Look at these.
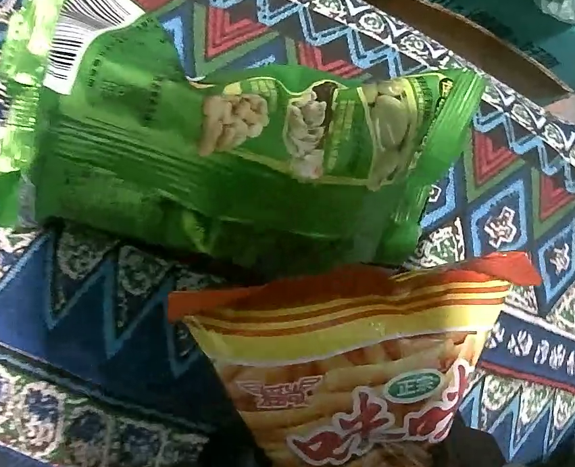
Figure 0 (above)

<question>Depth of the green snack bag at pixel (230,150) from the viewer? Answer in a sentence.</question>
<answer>The green snack bag at pixel (230,150) sits about 7.9 cm away.</answer>
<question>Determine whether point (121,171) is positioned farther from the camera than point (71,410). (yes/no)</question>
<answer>No.</answer>
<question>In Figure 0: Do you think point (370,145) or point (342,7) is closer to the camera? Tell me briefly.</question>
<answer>Should be point (370,145).</answer>
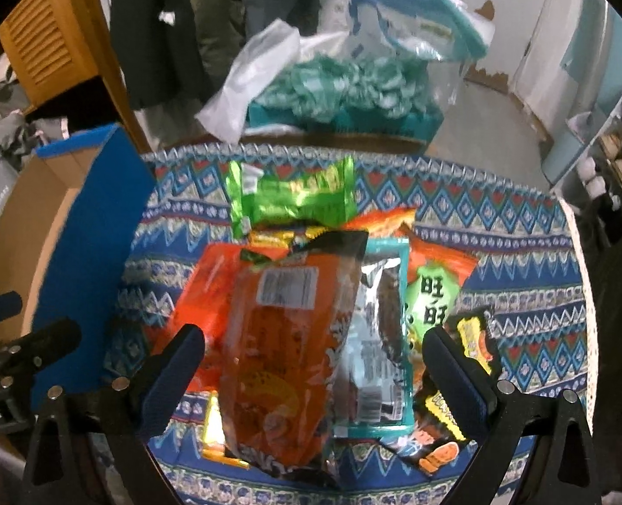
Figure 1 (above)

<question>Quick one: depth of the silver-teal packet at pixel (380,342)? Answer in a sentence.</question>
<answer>I'd say 18.6 cm.</answer>
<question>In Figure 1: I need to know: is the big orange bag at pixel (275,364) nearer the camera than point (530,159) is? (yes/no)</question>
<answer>Yes.</answer>
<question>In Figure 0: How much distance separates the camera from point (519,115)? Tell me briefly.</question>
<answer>Looks like 14.6 cm.</answer>
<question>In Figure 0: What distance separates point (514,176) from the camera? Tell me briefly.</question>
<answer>14.6 cm from the camera.</answer>
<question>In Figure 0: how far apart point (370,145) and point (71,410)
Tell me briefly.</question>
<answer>approx 11.5 cm</answer>
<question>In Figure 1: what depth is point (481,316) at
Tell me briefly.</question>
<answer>Approximately 23.3 cm.</answer>
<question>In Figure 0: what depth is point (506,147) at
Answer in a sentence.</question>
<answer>I'd estimate 14.4 cm.</answer>
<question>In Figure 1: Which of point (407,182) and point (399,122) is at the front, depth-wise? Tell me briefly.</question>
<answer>Closer: point (407,182)</answer>
